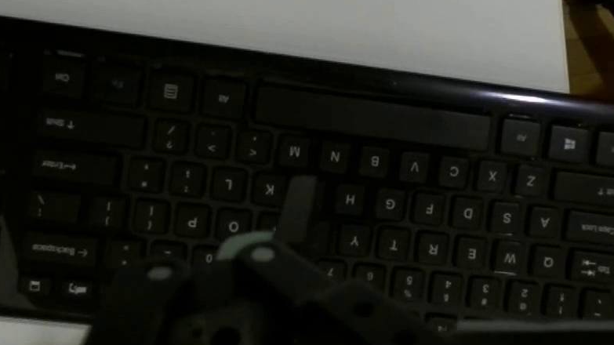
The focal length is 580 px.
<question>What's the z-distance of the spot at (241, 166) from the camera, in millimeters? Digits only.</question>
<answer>272</answer>
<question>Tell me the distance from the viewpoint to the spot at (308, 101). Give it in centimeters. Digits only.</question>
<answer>26.5</answer>
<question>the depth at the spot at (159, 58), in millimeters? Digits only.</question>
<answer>268</answer>
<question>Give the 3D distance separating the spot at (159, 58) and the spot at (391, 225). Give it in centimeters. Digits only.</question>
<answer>13.3</answer>
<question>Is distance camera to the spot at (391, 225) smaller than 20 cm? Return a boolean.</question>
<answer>False</answer>
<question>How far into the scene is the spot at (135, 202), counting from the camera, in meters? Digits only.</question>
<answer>0.276</answer>
